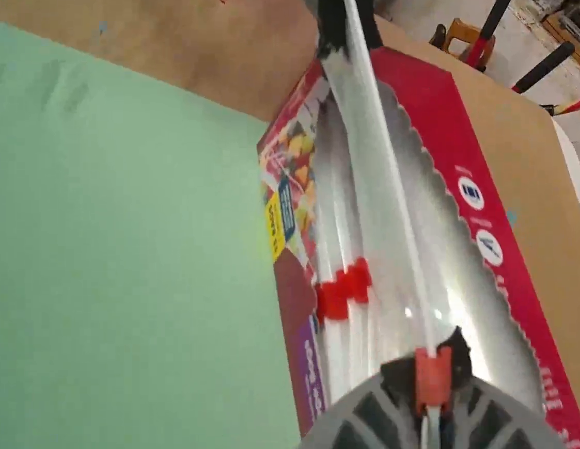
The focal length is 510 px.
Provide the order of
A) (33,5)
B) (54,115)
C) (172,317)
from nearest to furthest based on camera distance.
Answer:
(172,317) < (54,115) < (33,5)

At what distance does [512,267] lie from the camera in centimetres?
16.4

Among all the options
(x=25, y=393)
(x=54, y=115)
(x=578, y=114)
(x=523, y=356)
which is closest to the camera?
(x=523, y=356)

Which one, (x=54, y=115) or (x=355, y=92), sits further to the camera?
(x=54, y=115)

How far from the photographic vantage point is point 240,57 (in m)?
0.284

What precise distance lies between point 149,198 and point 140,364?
0.069 m

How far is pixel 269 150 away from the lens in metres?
0.241

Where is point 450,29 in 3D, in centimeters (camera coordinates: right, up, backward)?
(38.1, 49.5, -119.8)

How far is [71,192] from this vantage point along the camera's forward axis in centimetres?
20.7

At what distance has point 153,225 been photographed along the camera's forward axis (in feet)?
0.699

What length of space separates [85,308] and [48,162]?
0.062 m

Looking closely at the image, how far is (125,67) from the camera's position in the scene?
0.817ft

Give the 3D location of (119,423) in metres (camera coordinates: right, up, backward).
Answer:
(-0.057, -0.064, -0.169)

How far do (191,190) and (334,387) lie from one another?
0.110 m

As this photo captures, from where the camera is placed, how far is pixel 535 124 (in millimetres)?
396

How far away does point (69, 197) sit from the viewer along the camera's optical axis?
0.206m

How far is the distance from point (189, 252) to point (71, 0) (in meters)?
0.145

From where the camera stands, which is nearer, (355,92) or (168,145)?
(355,92)

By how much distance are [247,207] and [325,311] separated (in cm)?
7.9

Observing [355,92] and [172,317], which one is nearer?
[355,92]

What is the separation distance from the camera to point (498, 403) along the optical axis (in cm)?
9.3

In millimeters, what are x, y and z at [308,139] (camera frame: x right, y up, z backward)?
(6, 34, -203)

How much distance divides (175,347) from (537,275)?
0.218 meters
